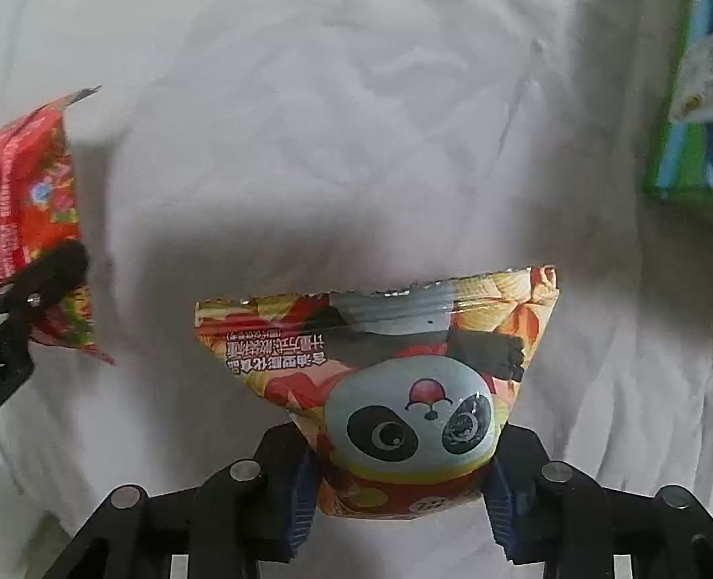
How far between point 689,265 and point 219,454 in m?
0.248

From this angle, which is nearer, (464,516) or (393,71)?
(393,71)

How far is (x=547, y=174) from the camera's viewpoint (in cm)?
14.5

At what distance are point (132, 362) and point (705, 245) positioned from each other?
0.954 feet

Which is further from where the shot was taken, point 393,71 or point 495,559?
point 495,559

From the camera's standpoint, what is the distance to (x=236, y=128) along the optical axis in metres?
0.161

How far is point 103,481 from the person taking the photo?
22.6 cm

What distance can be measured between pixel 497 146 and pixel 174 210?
14.2 cm

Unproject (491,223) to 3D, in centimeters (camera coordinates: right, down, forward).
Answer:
(5.2, -2.5, 15.2)

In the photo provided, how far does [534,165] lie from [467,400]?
0.364 ft

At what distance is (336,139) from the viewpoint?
155mm

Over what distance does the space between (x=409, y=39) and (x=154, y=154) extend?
124 millimetres

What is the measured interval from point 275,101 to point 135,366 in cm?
15.1

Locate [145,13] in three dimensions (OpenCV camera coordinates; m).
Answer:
(-0.115, -0.143, 0.160)

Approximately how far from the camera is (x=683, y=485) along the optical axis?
15.6 cm

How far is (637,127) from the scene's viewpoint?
0.134 meters

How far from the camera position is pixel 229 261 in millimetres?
174

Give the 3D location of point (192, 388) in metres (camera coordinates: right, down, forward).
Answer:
(-0.083, 0.049, 0.193)

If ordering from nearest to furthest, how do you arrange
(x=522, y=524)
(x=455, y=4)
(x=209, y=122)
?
1. (x=522, y=524)
2. (x=455, y=4)
3. (x=209, y=122)

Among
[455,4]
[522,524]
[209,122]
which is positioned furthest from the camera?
[209,122]

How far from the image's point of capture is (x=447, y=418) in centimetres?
7.3

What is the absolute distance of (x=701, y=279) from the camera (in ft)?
0.459

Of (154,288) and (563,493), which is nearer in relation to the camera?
(563,493)
